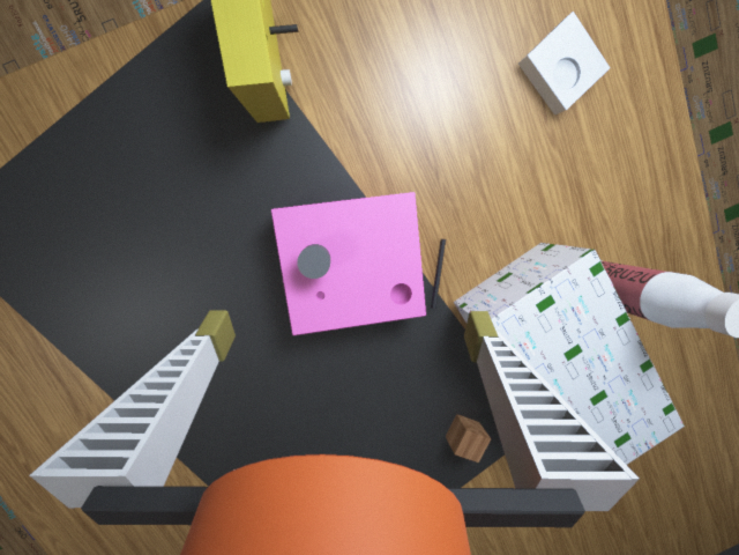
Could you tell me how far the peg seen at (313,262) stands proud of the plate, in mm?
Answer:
23
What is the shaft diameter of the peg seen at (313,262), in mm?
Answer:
27
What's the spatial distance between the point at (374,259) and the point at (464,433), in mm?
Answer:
216
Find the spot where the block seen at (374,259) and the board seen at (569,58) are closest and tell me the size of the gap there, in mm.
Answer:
166
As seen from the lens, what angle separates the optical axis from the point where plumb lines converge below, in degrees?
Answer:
12
